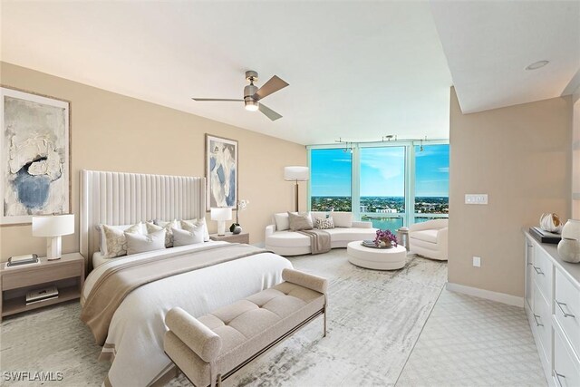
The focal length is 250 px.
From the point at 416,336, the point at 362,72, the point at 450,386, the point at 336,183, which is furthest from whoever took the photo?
the point at 336,183

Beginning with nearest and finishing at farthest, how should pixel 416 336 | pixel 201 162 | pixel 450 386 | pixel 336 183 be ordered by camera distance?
pixel 450 386
pixel 416 336
pixel 201 162
pixel 336 183

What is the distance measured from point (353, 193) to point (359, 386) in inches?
226

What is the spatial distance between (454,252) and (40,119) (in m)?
5.44

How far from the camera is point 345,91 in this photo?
11.1 ft

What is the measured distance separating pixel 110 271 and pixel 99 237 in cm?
120

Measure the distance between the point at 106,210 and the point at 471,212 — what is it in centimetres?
483

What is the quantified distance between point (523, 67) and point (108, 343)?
395 cm

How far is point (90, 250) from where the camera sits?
10.5ft

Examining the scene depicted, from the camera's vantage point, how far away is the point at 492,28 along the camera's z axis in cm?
157

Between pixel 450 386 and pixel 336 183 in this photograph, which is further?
pixel 336 183

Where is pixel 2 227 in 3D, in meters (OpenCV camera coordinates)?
(-3.16, 0.38, 2.71)

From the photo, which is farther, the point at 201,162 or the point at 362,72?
the point at 201,162

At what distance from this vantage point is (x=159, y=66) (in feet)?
8.98

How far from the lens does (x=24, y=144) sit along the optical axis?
2809 millimetres

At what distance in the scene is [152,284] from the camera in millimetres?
1986

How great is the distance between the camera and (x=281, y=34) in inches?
83.3

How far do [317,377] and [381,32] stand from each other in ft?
8.97

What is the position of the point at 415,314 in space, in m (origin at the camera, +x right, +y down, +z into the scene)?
(1.39, 1.33, 2.73)

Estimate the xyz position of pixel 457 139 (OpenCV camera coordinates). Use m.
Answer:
(2.23, -0.72, 3.29)

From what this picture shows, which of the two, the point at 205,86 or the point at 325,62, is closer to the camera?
the point at 325,62

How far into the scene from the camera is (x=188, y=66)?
8.92 ft

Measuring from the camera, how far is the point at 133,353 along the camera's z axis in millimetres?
1631
